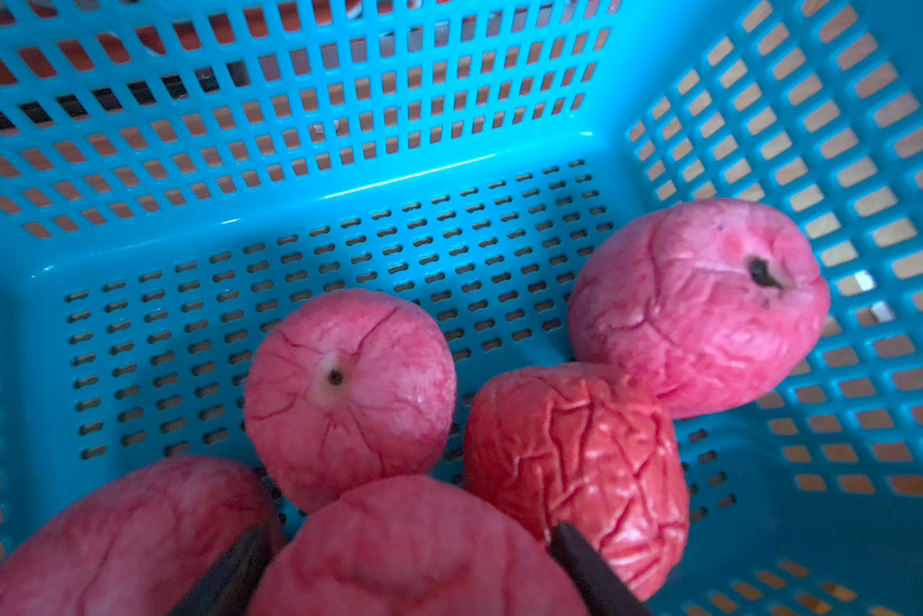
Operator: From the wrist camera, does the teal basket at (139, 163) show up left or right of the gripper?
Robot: To center on the teal basket at (139, 163), the arm must translate left.
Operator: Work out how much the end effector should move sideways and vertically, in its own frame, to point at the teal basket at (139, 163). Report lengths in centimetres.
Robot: The alignment correction needed for the teal basket at (139, 163) in the tool frame is 10.2 centimetres left and 7.2 centimetres up.
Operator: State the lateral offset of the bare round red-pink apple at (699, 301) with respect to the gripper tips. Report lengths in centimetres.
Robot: Laterally, the bare round red-pink apple at (699, 301) lies away from the gripper tips by 8.8 centimetres right.
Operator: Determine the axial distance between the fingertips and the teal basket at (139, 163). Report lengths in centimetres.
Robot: Ignoring sideways offset, the teal basket at (139, 163) is ahead of the fingertips along the gripper's pointing direction by 9.3 centimetres.
